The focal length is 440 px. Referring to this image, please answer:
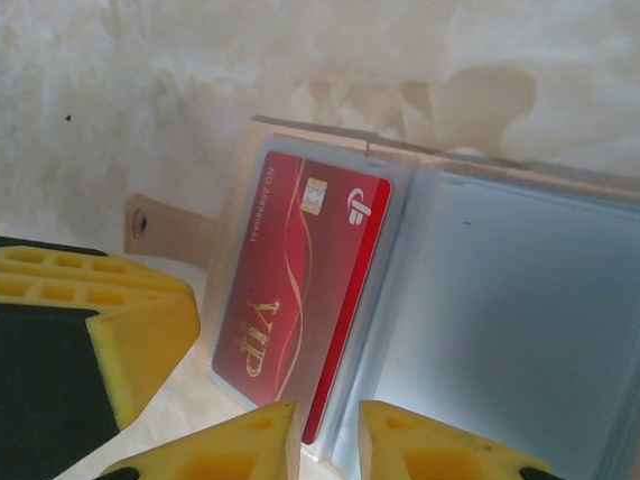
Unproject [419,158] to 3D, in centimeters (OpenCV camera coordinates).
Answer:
(3.0, -2.4, 13.1)

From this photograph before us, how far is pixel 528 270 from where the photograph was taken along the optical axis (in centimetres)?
10.3

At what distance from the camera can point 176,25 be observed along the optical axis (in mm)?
206

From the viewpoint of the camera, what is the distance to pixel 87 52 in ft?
0.83

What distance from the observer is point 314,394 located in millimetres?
138

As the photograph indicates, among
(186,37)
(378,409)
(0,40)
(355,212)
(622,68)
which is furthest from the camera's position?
(0,40)

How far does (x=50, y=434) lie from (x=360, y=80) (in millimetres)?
136

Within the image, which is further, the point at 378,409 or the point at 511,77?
the point at 511,77

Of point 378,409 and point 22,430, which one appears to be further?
point 22,430

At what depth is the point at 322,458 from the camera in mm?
141

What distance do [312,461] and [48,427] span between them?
8.1 centimetres

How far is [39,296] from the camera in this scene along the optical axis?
116 millimetres

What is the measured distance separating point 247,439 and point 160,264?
5.75 inches

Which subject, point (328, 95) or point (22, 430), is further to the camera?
point (328, 95)

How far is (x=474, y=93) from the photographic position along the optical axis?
4.85 inches

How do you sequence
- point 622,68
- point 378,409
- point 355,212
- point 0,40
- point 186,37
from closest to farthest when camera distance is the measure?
point 378,409, point 622,68, point 355,212, point 186,37, point 0,40

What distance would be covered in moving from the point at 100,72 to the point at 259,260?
0.17m

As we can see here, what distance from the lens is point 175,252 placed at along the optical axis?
197mm

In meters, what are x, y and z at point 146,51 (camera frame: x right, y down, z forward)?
(-0.085, -0.093, 0.220)

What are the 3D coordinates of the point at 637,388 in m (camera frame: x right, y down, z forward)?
(0.067, 0.031, 0.090)

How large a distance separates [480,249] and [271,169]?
3.14 inches

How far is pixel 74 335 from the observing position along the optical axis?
109 millimetres
